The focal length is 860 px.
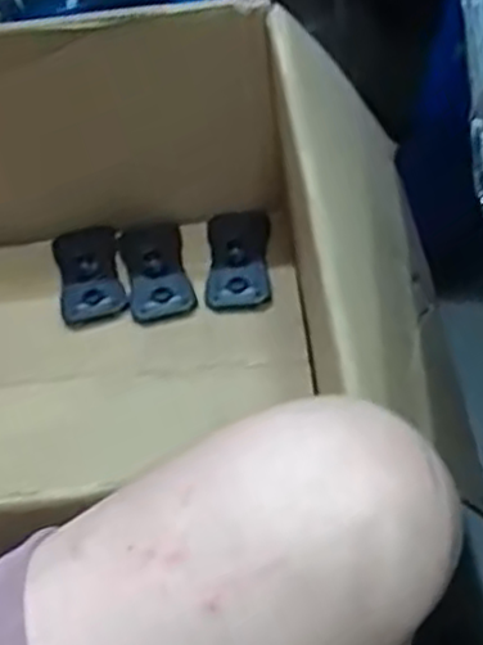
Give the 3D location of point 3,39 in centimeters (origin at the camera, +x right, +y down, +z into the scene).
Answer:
(-18.2, -21.6, 68.5)

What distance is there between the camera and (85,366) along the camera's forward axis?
77.8 cm

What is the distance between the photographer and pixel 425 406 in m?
0.53

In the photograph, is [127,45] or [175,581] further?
[127,45]

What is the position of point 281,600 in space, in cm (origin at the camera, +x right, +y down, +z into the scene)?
(1.3, 9.0, 27.0)

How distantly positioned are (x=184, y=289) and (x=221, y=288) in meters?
0.04

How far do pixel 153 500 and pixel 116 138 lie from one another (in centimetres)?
55.2

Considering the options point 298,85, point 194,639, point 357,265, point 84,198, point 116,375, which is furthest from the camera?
point 84,198

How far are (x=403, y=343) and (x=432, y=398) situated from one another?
0.134 feet

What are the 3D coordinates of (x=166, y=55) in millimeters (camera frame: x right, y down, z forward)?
(-59, -212, 706)

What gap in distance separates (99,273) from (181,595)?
1.888 feet

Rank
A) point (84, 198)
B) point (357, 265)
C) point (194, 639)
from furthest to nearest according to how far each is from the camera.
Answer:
point (84, 198), point (357, 265), point (194, 639)

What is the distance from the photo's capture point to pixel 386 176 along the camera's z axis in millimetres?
716

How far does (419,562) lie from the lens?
0.28 metres

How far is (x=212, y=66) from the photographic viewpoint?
0.72m

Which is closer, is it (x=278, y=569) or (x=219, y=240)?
(x=278, y=569)

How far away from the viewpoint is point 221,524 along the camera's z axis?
0.912ft

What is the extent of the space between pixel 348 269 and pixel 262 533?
0.29 m

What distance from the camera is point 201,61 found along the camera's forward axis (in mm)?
715

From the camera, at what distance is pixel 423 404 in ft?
1.73

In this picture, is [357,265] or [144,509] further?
[357,265]

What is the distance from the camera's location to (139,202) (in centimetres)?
86.5

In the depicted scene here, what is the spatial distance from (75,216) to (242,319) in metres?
0.21
